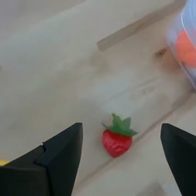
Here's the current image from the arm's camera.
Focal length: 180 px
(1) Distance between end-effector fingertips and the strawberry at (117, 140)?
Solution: 69 millimeters
